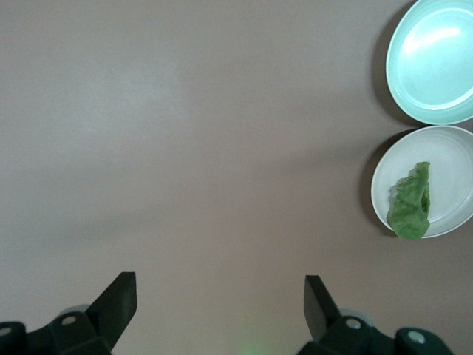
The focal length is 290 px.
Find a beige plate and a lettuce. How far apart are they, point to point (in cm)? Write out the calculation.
Beige plate: pixel (452, 159), depth ≈ 48.2 cm
Lettuce: pixel (411, 203), depth ≈ 47.3 cm
Gap in the image plane ≈ 10.7 cm
Depth gap = 48.2 - 47.3 = 0.9 cm
Total distance = √(gap in the image plane² + depth gap²) = √(10.7² + 0.9²) = 10.7 cm
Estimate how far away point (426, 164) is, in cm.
47.3
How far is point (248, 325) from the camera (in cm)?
58.9
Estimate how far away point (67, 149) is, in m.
0.490
